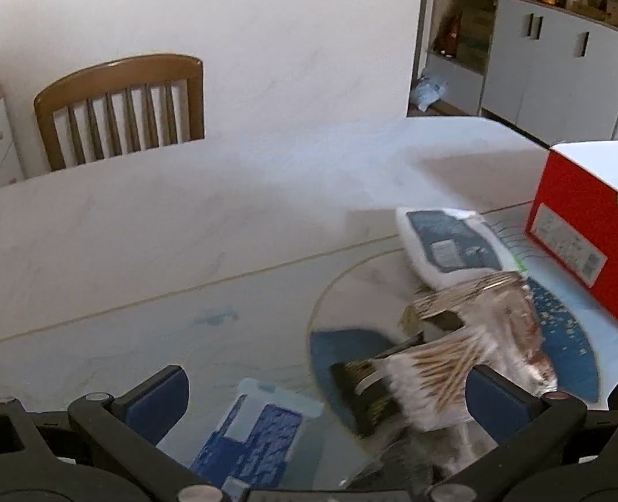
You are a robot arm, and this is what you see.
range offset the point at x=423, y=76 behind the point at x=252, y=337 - 262.5 cm
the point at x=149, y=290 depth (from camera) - 35.3 cm
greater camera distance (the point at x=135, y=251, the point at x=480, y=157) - the point at x=480, y=157
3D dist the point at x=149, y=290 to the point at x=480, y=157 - 48.9 cm
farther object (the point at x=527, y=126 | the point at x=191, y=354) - the point at x=527, y=126
